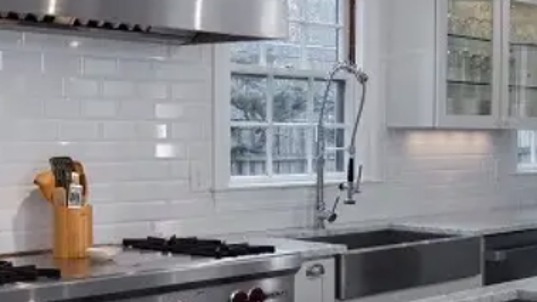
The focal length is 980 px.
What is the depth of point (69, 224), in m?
3.521
